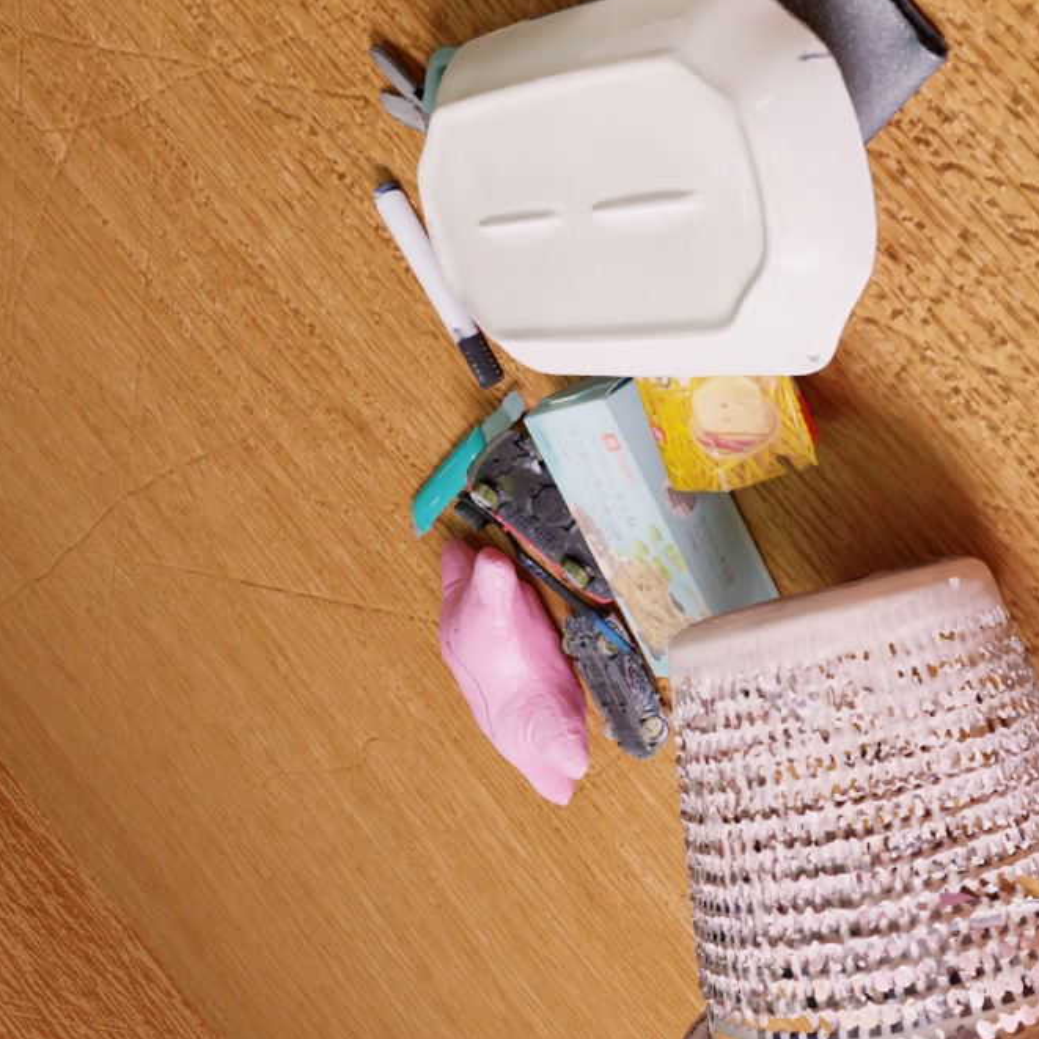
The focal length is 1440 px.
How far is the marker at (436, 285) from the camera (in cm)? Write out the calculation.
Edge pixels: (381, 184), (493, 386)
Real size parallel to the image plane ≈ 13.4 cm
Apparent size = √((493 − 381)² + (386 − 184)²) = 231 px
Depth = focal length × real size / apparent size = 1440 × 13.4 / 231 = 83.5 cm
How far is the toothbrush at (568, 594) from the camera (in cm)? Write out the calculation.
Edge pixels: (459, 495), (628, 653)
Real size parallel to the image plane ≈ 14.4 cm
Apparent size = √((628 − 459)² + (653 − 495)²) = 231 px
Depth = focal length × real size / apparent size = 1440 × 14.4 / 231 = 89.8 cm
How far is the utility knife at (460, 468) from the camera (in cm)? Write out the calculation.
Edge pixels: (519, 392), (412, 526)
Real size parallel to the image plane ≈ 10.9 cm
Apparent size = √((519 − 412)² + (526 − 392)²) = 171 px
Depth = focal length × real size / apparent size = 1440 × 10.9 / 171 = 91.8 cm
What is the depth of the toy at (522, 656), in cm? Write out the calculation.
Edge pixels: (445, 544), (574, 790)
Real size parallel to the image plane ≈ 18.5 cm
Apparent size = √((574 − 445)² + (790 − 544)²) = 278 px
Depth = focal length × real size / apparent size = 1440 × 18.5 / 278 = 95.8 cm
